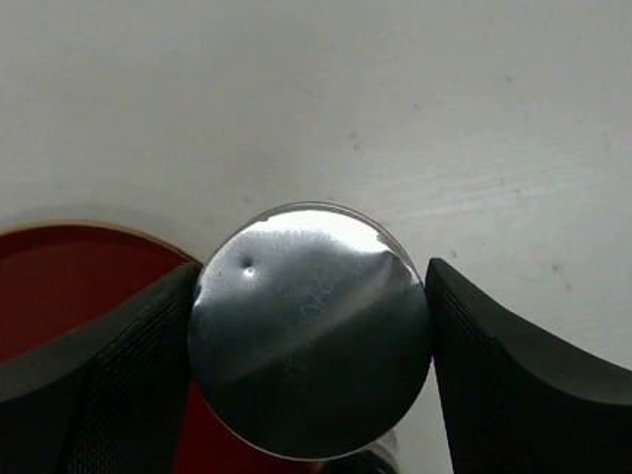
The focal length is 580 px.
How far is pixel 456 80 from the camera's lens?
359mm

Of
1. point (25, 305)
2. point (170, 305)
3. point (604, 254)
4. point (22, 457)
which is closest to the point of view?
point (22, 457)

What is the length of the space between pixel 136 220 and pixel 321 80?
0.488 ft

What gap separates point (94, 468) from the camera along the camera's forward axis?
8.8cm

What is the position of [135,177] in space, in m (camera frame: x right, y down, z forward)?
(-0.117, -0.039, 0.372)

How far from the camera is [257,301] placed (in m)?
0.135

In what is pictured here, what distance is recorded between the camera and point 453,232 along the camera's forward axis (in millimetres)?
349

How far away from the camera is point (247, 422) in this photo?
13.6cm

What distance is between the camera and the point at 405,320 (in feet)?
0.439

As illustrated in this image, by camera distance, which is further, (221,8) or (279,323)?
(221,8)

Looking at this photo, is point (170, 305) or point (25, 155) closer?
point (170, 305)

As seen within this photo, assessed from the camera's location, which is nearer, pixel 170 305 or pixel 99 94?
pixel 170 305

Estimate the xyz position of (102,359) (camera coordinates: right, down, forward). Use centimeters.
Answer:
(-3.3, 1.9, 9.0)

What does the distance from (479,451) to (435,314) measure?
4.4cm

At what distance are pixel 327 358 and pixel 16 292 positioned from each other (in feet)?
0.996

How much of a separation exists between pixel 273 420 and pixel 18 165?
1.054 feet

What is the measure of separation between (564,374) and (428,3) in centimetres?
33.9

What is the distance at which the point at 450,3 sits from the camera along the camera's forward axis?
36.4 centimetres

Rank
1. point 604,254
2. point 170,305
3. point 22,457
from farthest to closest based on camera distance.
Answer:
point 604,254 → point 170,305 → point 22,457

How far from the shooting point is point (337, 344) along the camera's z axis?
134 millimetres

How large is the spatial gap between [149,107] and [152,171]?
0.143 ft

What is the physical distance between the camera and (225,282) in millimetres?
135

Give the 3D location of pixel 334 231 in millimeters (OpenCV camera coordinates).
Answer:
(5, -2, 137)
